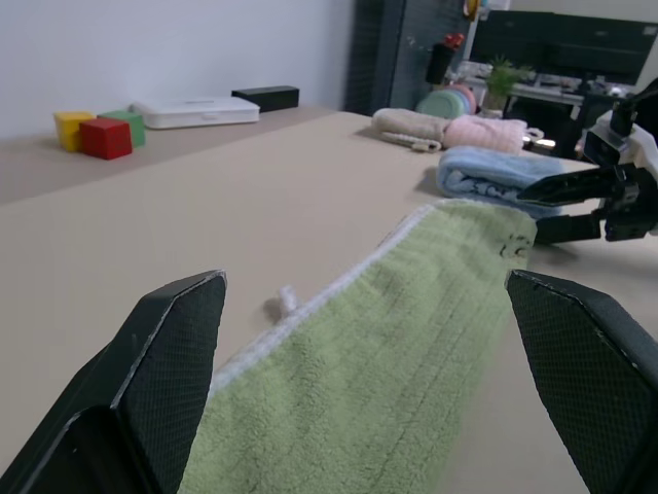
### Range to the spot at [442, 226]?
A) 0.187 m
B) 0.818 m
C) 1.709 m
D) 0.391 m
D)

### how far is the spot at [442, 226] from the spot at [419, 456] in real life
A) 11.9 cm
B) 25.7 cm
B)

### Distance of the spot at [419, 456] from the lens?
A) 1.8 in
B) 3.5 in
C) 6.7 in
C)

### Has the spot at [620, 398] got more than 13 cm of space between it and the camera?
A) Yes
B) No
B)

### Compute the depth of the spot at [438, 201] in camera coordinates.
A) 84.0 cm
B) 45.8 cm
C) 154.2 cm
B)

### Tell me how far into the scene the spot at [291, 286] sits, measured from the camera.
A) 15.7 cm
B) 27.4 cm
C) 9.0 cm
B)

